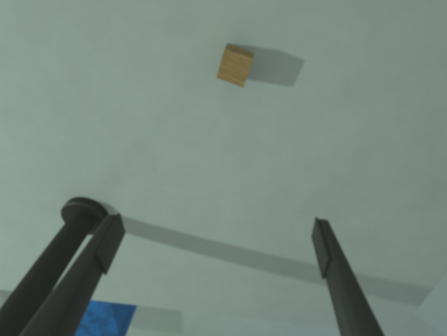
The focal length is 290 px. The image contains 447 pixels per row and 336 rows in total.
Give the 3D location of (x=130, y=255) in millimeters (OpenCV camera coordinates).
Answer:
(-211, 200, 680)

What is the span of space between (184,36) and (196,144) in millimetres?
166

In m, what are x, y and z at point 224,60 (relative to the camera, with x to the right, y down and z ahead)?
(0.002, -0.139, 0.382)

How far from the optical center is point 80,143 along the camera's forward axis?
1.723ft

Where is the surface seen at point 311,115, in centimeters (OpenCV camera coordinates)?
(13.7, -8.1, 44.9)

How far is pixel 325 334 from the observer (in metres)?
2.300

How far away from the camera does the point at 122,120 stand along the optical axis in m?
0.491

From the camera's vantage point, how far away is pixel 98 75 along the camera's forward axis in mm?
455

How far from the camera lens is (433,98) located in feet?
1.351

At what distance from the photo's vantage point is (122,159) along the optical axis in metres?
0.535

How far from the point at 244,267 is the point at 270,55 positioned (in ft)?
1.516

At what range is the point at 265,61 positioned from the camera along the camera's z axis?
41.3 centimetres

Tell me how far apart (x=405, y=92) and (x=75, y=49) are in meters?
0.480

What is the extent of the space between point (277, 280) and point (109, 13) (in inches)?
24.14

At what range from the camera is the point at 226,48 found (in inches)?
14.88

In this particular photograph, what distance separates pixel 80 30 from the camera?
1.386ft
